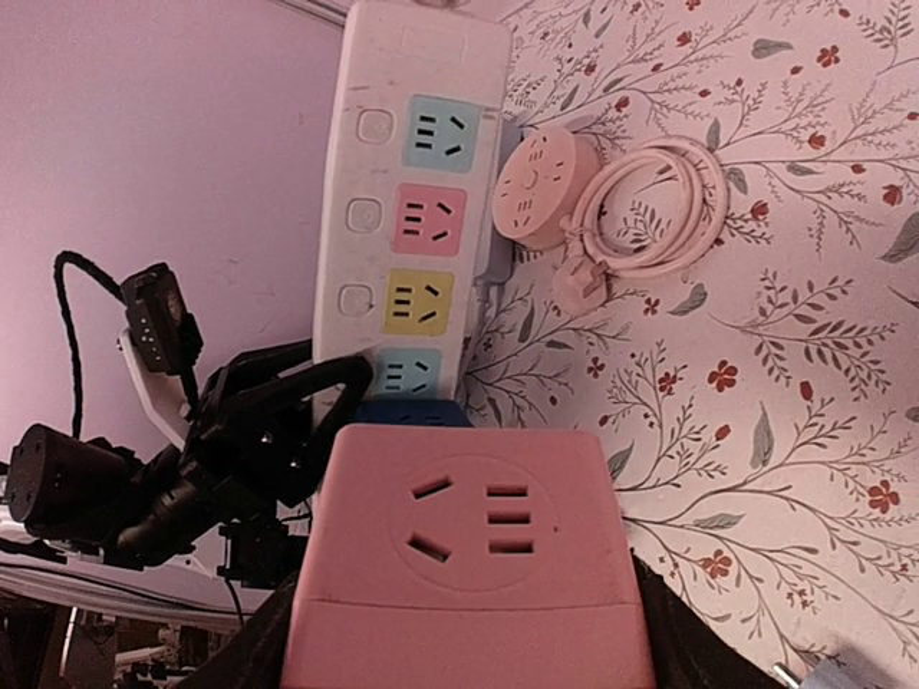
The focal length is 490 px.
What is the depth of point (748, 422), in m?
0.210
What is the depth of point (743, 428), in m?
0.212
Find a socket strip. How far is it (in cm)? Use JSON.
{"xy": [422, 75], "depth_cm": 19.7}
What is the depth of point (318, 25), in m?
0.671
